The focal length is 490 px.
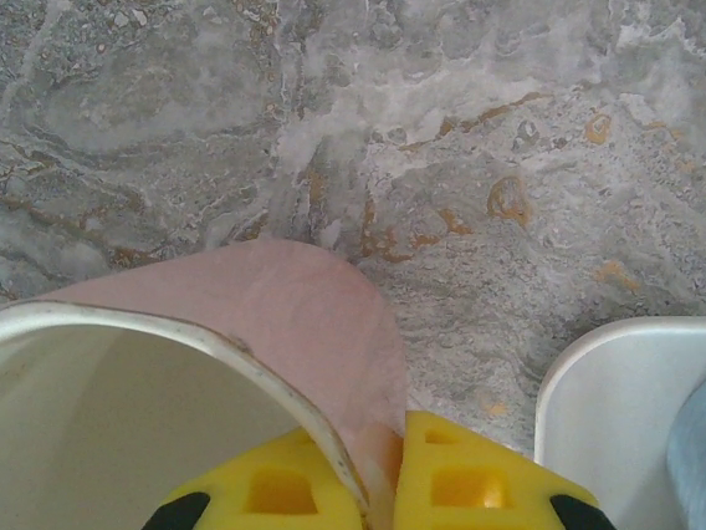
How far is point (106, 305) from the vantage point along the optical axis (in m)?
0.07

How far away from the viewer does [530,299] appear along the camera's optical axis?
0.16 m

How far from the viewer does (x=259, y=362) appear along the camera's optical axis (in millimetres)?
62

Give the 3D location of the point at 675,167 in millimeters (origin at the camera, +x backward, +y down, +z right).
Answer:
(-144, -30, 99)

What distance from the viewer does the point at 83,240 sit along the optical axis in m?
0.19

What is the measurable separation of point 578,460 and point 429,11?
0.527 feet

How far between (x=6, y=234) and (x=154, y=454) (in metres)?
0.14

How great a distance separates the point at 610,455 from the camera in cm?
16.9

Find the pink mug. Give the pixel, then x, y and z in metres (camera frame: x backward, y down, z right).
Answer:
[293,314], at (-0.082, 0.008, -0.010)

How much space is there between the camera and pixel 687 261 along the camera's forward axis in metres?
0.15

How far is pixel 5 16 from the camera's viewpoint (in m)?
0.18

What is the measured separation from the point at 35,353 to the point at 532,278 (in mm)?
138

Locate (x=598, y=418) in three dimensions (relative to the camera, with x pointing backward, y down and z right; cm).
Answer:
(-16.6, 5.3, 8.5)

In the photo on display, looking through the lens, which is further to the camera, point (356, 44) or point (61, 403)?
point (356, 44)

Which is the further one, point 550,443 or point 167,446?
point 550,443

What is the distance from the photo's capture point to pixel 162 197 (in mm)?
182

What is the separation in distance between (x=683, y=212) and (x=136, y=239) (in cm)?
19.0

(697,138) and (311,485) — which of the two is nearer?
(311,485)
